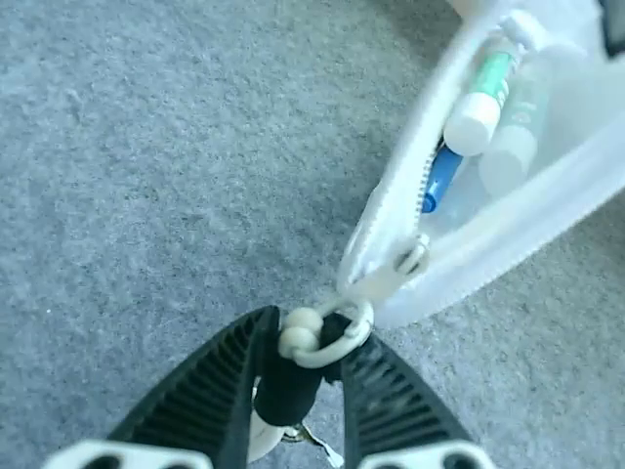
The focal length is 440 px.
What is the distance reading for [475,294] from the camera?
0.274m

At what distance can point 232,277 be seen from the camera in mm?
225

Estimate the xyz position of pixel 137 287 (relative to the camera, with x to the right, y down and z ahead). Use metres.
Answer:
(-0.087, 0.025, 0.206)

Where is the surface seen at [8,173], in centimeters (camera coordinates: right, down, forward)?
(-15.3, -3.0, 21.4)

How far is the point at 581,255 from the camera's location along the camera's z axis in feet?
1.080

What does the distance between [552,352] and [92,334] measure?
255mm

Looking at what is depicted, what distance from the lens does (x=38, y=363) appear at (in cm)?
17.7

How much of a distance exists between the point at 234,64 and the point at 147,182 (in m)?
0.121

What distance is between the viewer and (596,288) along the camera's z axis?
31.6 centimetres

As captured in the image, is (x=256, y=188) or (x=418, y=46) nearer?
(x=256, y=188)

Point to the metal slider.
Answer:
(410, 256)

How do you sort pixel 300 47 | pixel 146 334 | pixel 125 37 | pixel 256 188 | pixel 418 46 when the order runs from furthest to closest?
pixel 418 46
pixel 300 47
pixel 125 37
pixel 256 188
pixel 146 334

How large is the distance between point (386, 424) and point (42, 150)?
227 millimetres

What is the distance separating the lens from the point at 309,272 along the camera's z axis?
241 mm

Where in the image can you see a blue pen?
(441, 177)

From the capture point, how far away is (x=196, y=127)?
269 millimetres

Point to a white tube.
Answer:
[483,94]

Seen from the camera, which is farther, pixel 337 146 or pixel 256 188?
pixel 337 146

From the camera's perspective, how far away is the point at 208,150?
262 mm

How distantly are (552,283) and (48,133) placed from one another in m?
0.322
